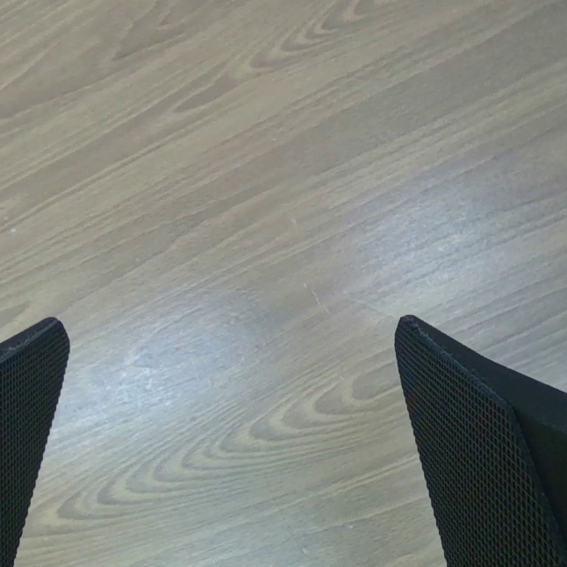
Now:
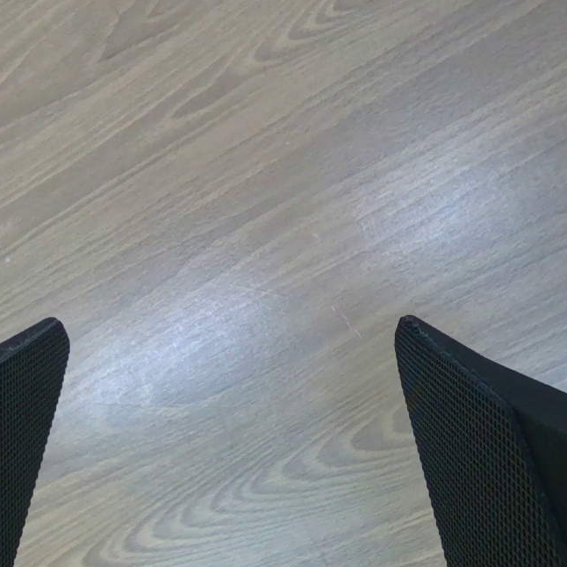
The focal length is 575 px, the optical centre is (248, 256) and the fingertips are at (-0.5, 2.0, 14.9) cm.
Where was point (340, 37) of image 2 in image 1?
[326, 51]
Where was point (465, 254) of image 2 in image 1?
[423, 242]
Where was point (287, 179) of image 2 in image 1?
[271, 170]
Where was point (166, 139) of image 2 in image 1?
[167, 131]
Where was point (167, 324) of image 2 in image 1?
[154, 293]
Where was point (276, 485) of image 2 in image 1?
[242, 444]
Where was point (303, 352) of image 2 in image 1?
[275, 323]
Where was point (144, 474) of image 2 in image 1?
[122, 431]
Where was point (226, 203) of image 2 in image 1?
[216, 188]
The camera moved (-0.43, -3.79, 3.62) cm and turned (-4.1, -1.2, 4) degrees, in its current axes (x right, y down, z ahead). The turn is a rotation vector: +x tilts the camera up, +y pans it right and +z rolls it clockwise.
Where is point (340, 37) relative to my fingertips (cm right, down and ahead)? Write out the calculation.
Same point in image 1: (326, 51)
Lens distortion: small
Corrected for the turn = (326, 51) rotated by (4.1, 1.2, -4) degrees = (324, -3)
Disparity in y = -3 - 37 = -40 px
Pixels from centre = -3 - 256 = -259 px
Depth = (focal length × move down - pixels from centre × move ahead) / disparity = (575 × (-3.79) - (-259) × 3.62) / (-40) = (-2179.25 - (-937.58)) / (-40) = -1241.67 / (-40) = 31.0 cm
Right of the camera = (x - centre x) × depth / focal length = (340 - 248) × 31.0 / 575 = 5.0 cm
Down from the camera = (y - centre y) × depth / focal length = (37 - 256) × 31.0 / 575 = -11.8 cm
Offset = (right, down, depth) - fingertips = (5.0, -11.8, 31.0) - (-0.5, 2.0, 14.9) = (5.5, -13.8, 16.1) cm
Is that point where the fingertips would close? no
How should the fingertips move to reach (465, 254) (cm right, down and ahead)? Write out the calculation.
Same point in image 1: (423, 242)
Lens distortion: small
Corrected for the turn = (423, 242) rotated by (4.1, 1.2, -4) degrees = (434, 188)
Disparity in y = 188 - 254 = -66 px
Pixels from centre = 188 - 256 = -68 px
Depth = (focal length × move down - pixels from centre × move ahead) / disparity = (575 × (-3.79) - (-68) × 3.62) / (-66) = (-2179.25 - (-246.16)) / (-66) = -1933.09 / (-66) = 29.3 cm
Right of the camera = (x - centre x) × depth / focal length = (465 - 248) × 29.3 / 575 = 11.1 cm
Down from the camera = (y - centre y) × depth / focal length = (254 - 256) × 29.3 / 575 = -0.1 cm
Offset = (right, down, depth) - fingertips = (11.1, -0.1, 29.3) - (-0.5, 2.0, 14.9) = (11.6, -2.1, 14.4) cm
Is that point where the fingertips would close? no
